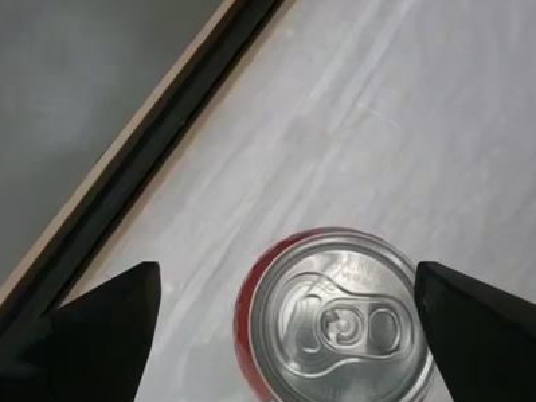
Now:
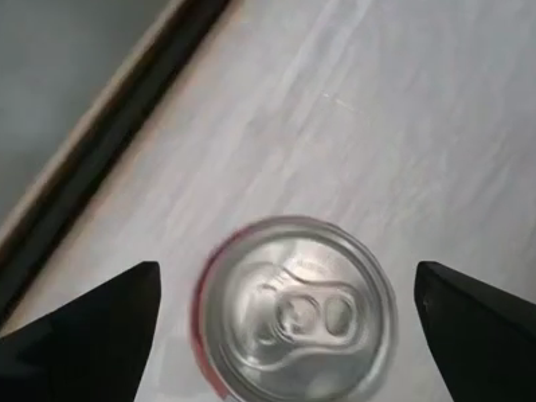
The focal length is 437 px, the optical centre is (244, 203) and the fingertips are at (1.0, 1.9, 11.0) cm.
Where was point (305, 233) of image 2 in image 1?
[351, 245]
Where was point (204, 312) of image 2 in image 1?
[250, 319]
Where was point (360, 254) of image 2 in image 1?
[406, 268]
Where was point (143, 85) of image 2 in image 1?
[188, 91]
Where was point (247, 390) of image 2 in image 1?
[291, 396]
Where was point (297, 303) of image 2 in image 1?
[342, 313]
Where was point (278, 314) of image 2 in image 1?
[322, 323]
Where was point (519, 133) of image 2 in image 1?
out of view
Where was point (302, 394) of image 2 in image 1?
out of view
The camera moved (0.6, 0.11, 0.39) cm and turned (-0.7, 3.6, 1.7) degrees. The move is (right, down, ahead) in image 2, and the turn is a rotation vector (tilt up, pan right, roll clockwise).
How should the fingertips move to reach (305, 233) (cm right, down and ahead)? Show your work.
Match in image 1: (351, 245)
Lens distortion: small
Corrected for the turn = (351, 245) rotated by (0.7, -3.6, -1.7) degrees = (323, 236)
Parallax in x = 323 - 305 = 18 px
Pixels from centre = 323 - 244 = 79 px
Depth = (focal length × move right - pixels from centre × move ahead) / parallax = (437 × 0.6 - 79 × 0.39) / 18 = (262.2 - 30.81) / 18 = 231.39 / 18 = 12.9 cm
Right of the camera = (x - centre x) × depth / focal length = (305 - 244) × 12.9 / 437 = 1.8 cm
Down from the camera = (y - centre y) × depth / focal length = (233 - 203) × 12.9 / 437 = 0.9 cm
Offset = (right, down, depth) - fingertips = (1.8, 0.9, 12.9) - (1.0, 1.9, 11.0) = (0.8, -1.0, 1.9) cm
Between the fingers? no
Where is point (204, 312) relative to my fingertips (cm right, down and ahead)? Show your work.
Match in image 1: (250, 319)
Lens distortion: small
Corrected for the turn = (250, 319) rotated by (0.7, -3.6, -1.7) degrees = (226, 314)
Parallax in x = 226 - 204 = 22 px
Pixels from centre = 226 - 244 = -18 px
Depth = (focal length × move right - pixels from centre × move ahead) / parallax = (437 × 0.6 - (-18) × 0.39) / 22 = (262.2 - (-7.02)) / 22 = 269.22 / 22 = 12.2 cm
Right of the camera = (x - centre x) × depth / focal length = (204 - 244) × 12.2 / 437 = -1.1 cm
Down from the camera = (y - centre y) × depth / focal length = (312 - 203) × 12.2 / 437 = 3.0 cm
Offset = (right, down, depth) - fingertips = (-1.1, 3.0, 12.2) - (1.0, 1.9, 11.0) = (-2.1, 1.1, 1.2) cm
Between the fingers? maybe
